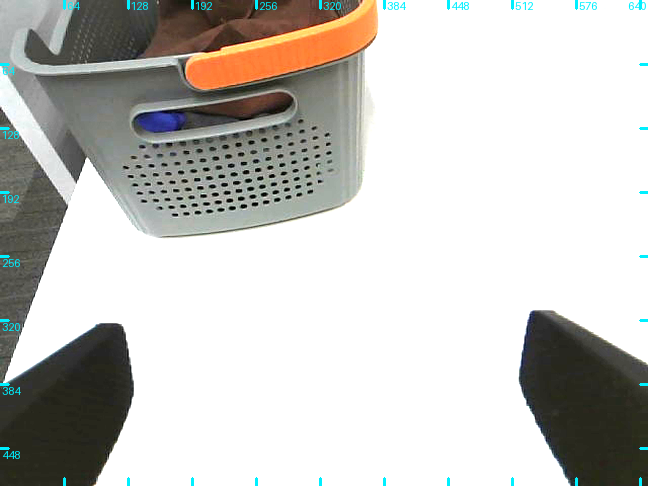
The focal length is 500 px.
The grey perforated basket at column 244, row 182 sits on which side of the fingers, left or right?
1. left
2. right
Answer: 1
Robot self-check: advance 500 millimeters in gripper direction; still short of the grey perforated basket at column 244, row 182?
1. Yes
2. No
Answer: 2
